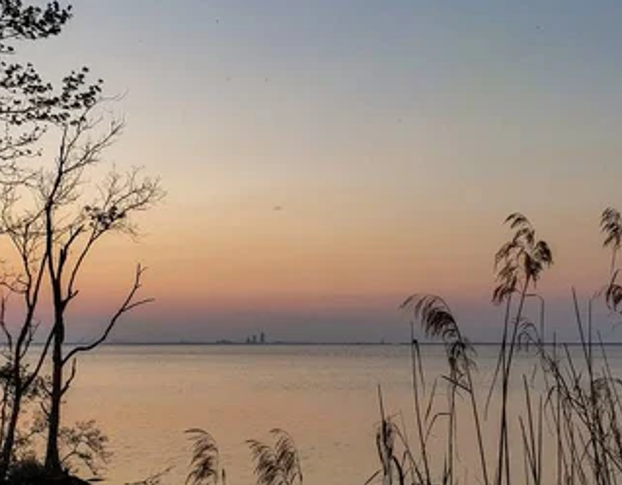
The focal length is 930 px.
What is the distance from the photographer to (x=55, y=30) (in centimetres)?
1905

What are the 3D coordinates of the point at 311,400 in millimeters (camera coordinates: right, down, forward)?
(-6, 10224, 59621)

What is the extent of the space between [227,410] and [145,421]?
710cm

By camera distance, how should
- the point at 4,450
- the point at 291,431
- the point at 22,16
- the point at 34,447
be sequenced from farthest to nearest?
the point at 291,431, the point at 34,447, the point at 4,450, the point at 22,16

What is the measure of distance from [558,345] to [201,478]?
272 centimetres

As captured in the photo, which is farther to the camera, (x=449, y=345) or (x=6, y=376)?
(x=6, y=376)

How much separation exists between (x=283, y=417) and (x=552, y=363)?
1591 inches

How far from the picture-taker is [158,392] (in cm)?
7422

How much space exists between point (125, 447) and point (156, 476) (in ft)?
29.1

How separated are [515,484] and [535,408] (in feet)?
55.3

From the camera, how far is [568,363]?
684 centimetres

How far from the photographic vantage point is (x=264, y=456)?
6.26 metres

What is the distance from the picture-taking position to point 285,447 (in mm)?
6291

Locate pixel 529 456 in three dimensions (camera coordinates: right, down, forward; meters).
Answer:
(1.44, 1.41, 6.12)

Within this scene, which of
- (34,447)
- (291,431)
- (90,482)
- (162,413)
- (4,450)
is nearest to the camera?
(4,450)

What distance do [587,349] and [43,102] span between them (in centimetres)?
1551

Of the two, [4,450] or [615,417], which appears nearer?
[615,417]

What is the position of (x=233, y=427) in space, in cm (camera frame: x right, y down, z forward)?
(-353, 839, 4149)

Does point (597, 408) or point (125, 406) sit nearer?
point (597, 408)

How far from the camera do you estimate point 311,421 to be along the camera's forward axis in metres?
43.4

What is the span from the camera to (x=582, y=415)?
20.4 feet

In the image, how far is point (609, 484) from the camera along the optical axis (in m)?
6.01

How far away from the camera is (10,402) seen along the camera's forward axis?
80.4 feet
